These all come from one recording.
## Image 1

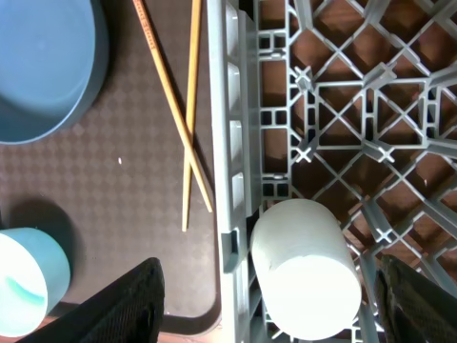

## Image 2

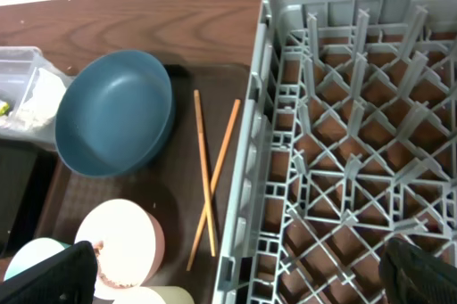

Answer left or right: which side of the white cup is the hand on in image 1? left
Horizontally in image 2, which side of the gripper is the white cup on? left
